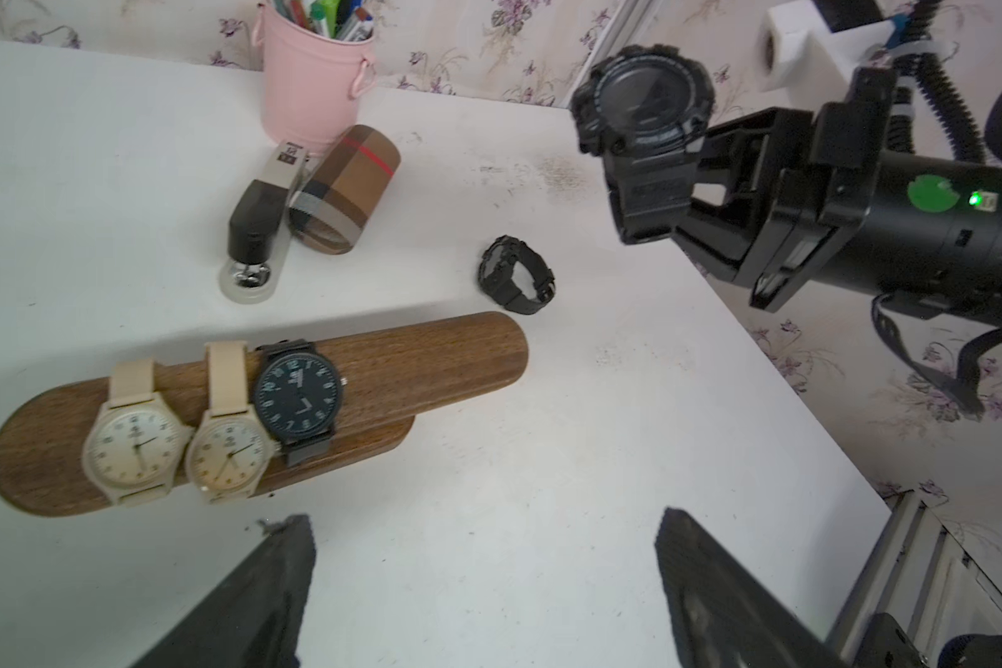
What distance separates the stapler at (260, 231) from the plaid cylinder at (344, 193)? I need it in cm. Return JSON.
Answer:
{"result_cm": 10}
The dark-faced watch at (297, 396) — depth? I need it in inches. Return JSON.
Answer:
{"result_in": 8}
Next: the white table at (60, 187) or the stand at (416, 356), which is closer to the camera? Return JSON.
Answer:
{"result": "stand"}
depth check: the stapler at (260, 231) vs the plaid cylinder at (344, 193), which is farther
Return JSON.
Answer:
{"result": "plaid cylinder"}
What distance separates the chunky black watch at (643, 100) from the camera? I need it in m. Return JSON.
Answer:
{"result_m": 0.16}
